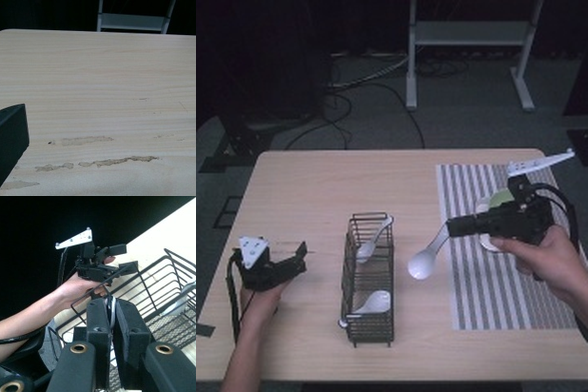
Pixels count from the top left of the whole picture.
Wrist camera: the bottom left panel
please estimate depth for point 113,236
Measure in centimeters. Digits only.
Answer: 122.9
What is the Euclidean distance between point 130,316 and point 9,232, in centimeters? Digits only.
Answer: 112.9
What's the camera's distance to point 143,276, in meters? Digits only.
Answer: 0.504
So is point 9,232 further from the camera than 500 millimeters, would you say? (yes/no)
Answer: Yes
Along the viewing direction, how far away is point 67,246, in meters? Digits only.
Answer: 0.448
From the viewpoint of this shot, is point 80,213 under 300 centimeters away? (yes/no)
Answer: Yes
